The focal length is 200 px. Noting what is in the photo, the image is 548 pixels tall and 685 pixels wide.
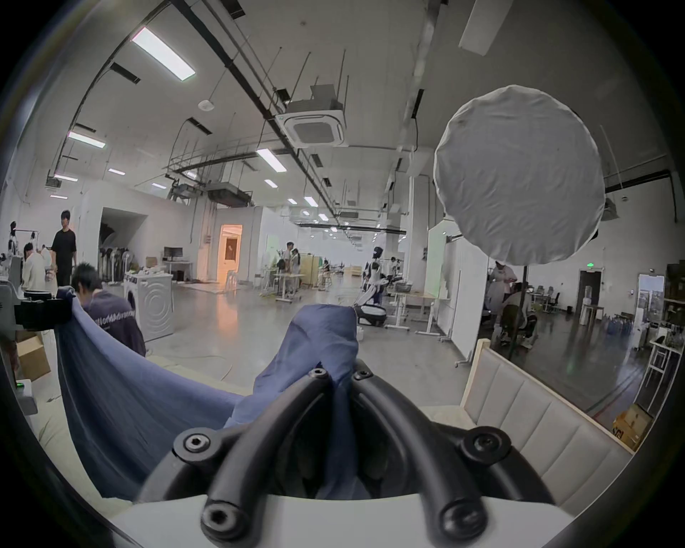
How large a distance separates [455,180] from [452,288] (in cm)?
294.0

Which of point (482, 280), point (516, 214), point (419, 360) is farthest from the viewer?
point (419, 360)

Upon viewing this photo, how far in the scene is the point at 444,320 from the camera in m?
3.460

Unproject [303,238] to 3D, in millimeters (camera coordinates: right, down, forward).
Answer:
(-1261, -1157, 6371)

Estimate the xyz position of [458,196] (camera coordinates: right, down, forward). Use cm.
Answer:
(52.9, -35.8, 78.4)

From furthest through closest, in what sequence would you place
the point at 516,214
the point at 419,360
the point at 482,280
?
1. the point at 419,360
2. the point at 482,280
3. the point at 516,214

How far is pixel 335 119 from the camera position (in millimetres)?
2133

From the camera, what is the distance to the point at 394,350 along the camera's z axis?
3086 millimetres

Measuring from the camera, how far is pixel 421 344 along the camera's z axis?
3.363 m

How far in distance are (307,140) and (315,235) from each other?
381.9 centimetres

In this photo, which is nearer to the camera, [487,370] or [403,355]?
[487,370]

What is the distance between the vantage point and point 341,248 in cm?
641.4

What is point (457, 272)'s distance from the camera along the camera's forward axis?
10.158 ft

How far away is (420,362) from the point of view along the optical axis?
2666mm

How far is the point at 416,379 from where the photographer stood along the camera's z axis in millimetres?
2217

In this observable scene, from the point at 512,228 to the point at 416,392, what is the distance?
198.0 centimetres

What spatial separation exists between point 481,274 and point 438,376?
143.6 cm

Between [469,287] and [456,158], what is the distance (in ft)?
7.818

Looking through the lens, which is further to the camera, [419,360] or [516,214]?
[419,360]

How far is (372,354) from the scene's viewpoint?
2875 mm

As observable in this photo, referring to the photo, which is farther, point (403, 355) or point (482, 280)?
point (403, 355)

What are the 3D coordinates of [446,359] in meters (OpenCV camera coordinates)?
(1.637, 1.341, 2.738)

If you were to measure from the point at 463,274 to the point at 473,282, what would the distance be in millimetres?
431
